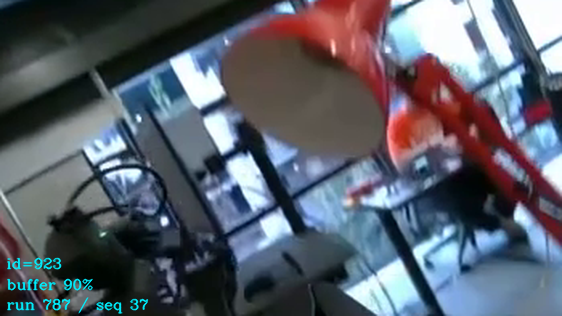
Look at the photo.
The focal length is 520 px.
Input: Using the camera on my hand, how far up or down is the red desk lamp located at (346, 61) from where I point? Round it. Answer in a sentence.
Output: From the hand camera's perspective, the red desk lamp located at (346, 61) is offset from the gripper centerline by 0.03 meters up.
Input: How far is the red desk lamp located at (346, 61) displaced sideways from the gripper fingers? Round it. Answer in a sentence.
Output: The left-right offset of the red desk lamp located at (346, 61) with respect to the end effector is 0.04 meters right.
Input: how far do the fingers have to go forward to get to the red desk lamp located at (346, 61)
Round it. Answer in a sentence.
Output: Measured along the approach axis, the fingertips are short of the red desk lamp located at (346, 61) by 0.24 meters.
